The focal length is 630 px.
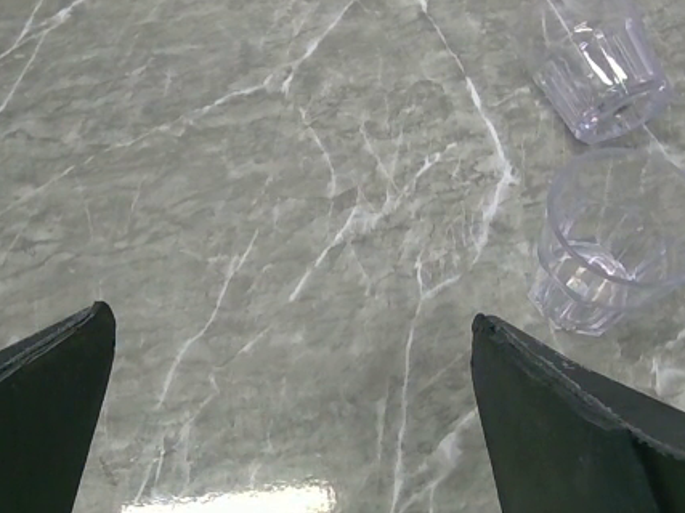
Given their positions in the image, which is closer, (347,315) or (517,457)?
(517,457)

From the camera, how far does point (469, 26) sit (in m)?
0.52

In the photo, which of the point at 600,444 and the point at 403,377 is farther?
the point at 403,377

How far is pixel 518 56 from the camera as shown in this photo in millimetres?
499

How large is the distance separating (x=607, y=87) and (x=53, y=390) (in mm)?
401

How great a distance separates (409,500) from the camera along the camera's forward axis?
0.34m

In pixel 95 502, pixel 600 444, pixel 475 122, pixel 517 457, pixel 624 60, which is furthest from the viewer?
pixel 475 122

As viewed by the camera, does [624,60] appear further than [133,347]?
Yes

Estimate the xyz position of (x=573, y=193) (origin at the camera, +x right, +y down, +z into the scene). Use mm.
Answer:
(157, -43, 434)

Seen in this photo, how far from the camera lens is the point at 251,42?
510 millimetres

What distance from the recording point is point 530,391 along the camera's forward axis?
110mm

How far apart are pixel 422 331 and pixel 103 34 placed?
36.5cm

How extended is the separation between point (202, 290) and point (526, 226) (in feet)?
0.72

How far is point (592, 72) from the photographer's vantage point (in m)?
0.42

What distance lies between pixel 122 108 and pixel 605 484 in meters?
0.47

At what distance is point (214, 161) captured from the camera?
454 mm

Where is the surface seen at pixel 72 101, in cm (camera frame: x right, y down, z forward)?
(-21.2, -12.2, 48.3)

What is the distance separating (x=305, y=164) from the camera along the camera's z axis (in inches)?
17.76

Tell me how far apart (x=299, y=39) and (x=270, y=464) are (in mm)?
334

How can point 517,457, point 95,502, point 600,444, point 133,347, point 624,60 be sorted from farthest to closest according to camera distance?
1. point 624,60
2. point 133,347
3. point 95,502
4. point 517,457
5. point 600,444

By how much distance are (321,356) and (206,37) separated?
0.29 meters

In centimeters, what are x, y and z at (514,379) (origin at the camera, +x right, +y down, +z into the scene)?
(3.2, 2.3, 12.0)

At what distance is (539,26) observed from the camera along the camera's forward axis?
1.585ft
